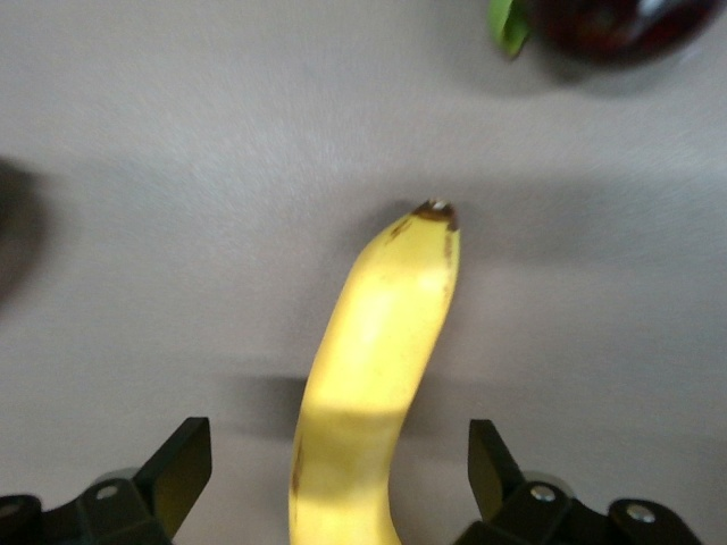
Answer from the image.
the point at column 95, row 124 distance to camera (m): 0.169
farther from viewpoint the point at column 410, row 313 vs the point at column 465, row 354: point at column 465, row 354
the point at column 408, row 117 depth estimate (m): 0.156
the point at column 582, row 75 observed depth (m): 0.148
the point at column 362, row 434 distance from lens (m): 0.139
